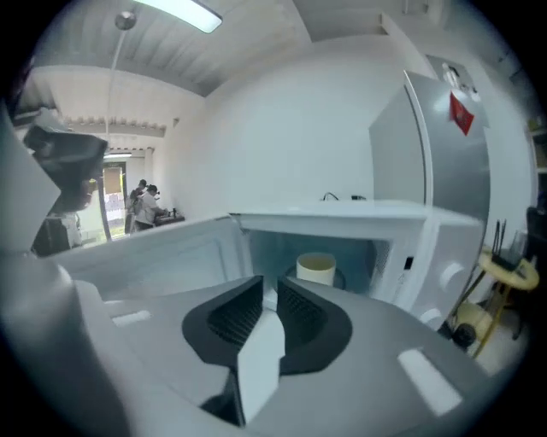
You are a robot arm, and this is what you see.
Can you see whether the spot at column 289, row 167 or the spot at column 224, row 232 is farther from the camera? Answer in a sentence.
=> The spot at column 289, row 167 sits farther back.
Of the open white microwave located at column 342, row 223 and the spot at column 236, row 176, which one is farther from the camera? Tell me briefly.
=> Looks like the spot at column 236, row 176.
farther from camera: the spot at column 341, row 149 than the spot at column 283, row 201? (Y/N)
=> N.
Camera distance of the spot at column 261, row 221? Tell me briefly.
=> Around 24.9 centimetres.
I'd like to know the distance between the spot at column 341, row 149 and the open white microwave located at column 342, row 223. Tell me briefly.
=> 101.8 centimetres or so.
